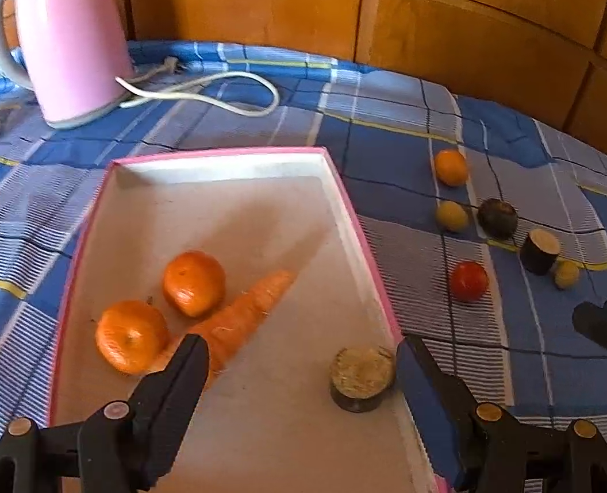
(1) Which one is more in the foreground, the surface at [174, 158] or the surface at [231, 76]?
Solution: the surface at [174, 158]
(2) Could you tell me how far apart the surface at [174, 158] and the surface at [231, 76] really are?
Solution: approximately 25.2 cm
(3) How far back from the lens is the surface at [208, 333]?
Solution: approximately 17.7 cm
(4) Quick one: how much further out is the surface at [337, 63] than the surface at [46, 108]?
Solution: approximately 13.0 cm
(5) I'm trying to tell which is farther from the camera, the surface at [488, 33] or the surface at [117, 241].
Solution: the surface at [488, 33]
